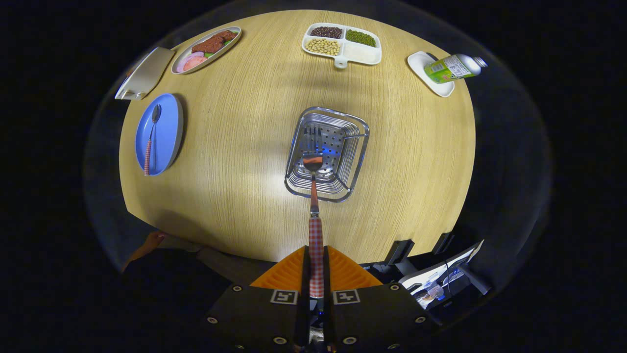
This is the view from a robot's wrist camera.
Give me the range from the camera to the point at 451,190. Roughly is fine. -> About 0.29 m
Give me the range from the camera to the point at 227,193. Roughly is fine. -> About 0.27 m
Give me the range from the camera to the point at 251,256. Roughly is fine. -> About 0.31 m
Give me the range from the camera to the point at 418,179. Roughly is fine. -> About 0.28 m
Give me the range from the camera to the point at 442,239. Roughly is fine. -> About 0.33 m
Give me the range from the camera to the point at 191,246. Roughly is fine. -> About 0.27 m
